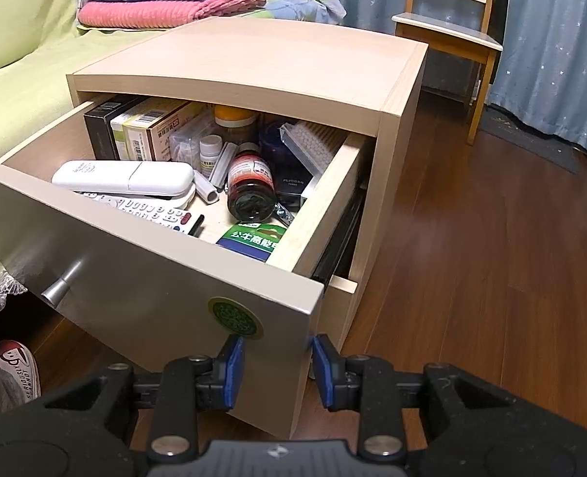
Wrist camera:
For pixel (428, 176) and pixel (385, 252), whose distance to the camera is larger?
Pixel (428, 176)
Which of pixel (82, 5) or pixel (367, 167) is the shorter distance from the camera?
Pixel (367, 167)
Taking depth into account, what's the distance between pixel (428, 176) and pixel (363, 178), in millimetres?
849 mm
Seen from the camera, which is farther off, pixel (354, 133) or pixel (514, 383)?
Pixel (514, 383)
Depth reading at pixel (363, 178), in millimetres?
321 mm
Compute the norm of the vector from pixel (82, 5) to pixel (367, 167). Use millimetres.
1166 mm
